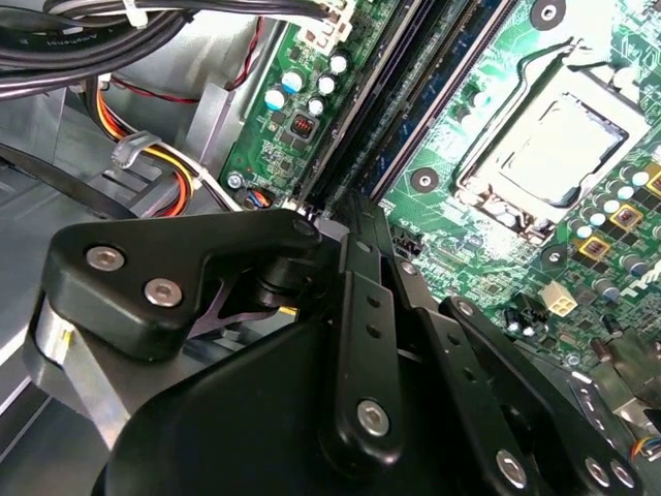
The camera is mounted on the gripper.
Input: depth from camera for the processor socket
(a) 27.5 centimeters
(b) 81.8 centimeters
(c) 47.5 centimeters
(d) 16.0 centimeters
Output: d
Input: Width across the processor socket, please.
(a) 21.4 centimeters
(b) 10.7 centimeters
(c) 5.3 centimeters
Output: c
